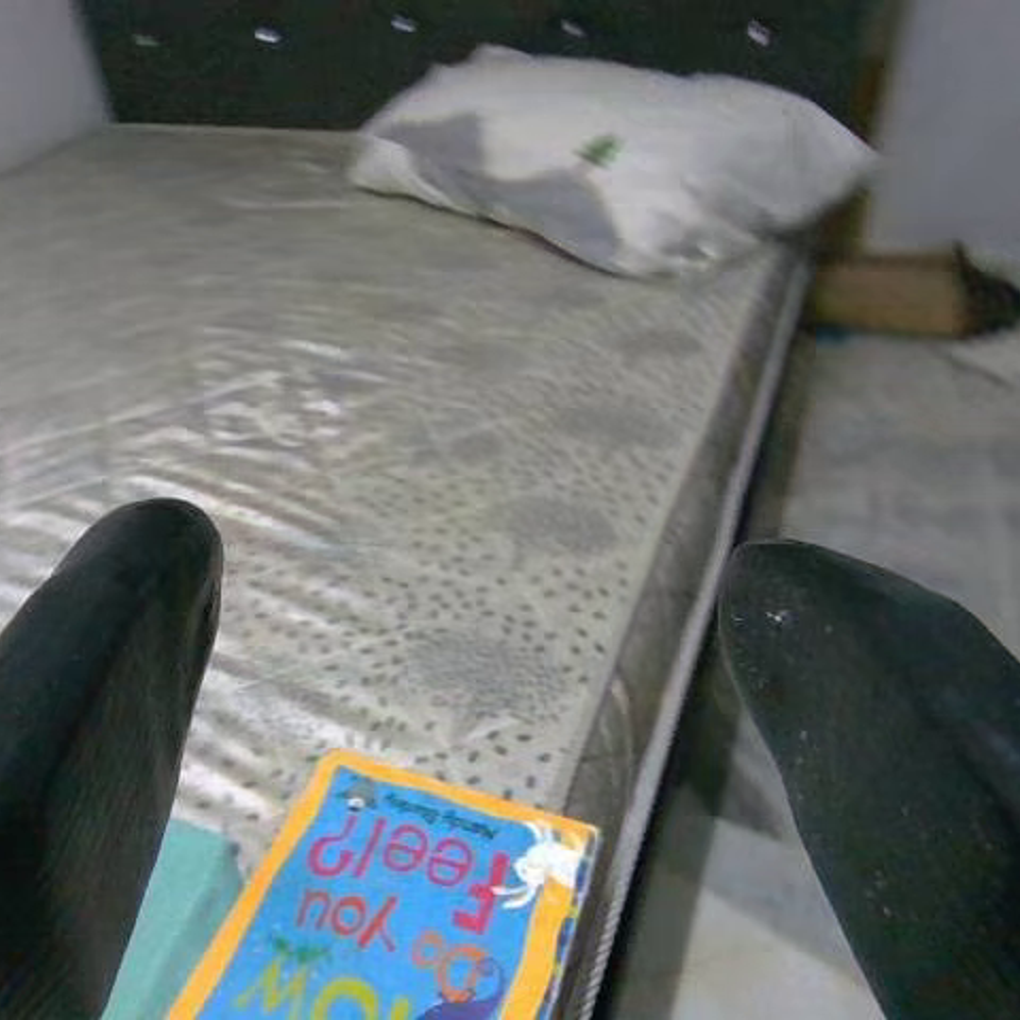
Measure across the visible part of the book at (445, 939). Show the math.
Actual size ≈ 17.0 cm
Edges: (249, 882), (559, 973)
Size in pixels = √((559 − 249)² + (973 − 882)²) = 323 px
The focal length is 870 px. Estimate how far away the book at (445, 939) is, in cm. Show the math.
Distance from the camera = focal length × actual size / size in pixels = 870 × 17.0 / 323 = 45.8 cm
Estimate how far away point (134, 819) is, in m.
0.077
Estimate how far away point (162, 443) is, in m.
0.827
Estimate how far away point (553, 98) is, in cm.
108.3
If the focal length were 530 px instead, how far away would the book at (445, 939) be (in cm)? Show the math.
Distance from the camera = focal length × actual size / size in pixels = 530 × 17.0 / 323 = 27.9 cm
